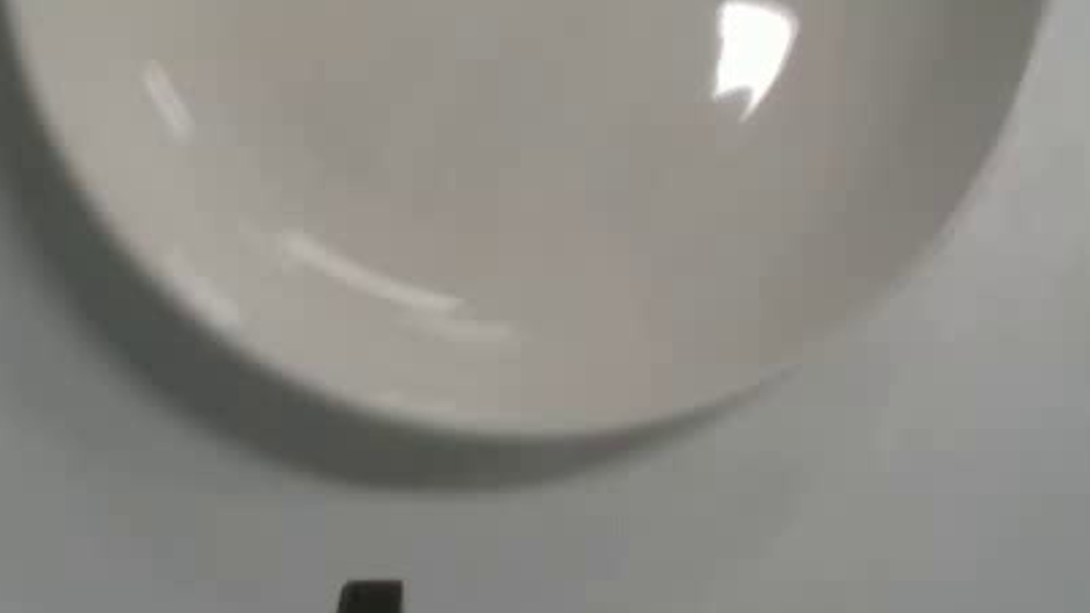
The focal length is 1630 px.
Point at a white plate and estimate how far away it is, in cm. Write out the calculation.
Position in the image: (524, 66)
Edges: (28, 74), (1018, 74)
Apparent span = 1018 - 28 = 990 px
Real span ≈ 17.1 cm
Depth = focal length * real span / apparent span = 1630 * 17.1 / 990 = 28.2 cm
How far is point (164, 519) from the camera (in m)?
0.296
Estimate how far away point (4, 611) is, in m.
0.292
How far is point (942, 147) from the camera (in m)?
0.290
